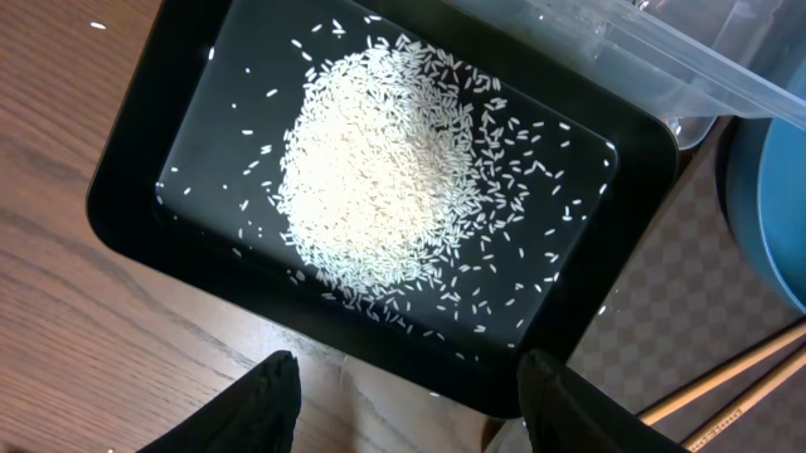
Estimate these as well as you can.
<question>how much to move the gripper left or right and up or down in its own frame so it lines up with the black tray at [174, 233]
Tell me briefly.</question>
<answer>You'd move 14.2 centimetres to the left and 4.1 centimetres down.</answer>
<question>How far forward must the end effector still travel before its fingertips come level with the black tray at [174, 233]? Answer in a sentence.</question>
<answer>Counting only the direction the gripper points, the black tray is ahead of the jaw tips by 15.1 centimetres.</answer>
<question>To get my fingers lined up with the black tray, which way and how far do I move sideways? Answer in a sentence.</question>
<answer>Laterally, the black tray lies away from the gripper tips by 14.2 centimetres to the left.</answer>
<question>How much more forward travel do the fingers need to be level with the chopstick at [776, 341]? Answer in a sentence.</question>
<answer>Depth-wise, along the approach, the chopstick at [776, 341] lies in front of the fingers by 14.5 centimetres.</answer>
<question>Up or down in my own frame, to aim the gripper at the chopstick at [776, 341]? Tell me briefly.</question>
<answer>Move down.</answer>
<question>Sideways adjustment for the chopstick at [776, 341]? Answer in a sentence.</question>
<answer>The left/right gap between the gripper fingers and the chopstick at [776, 341] measures 25.4 centimetres to the right.</answer>
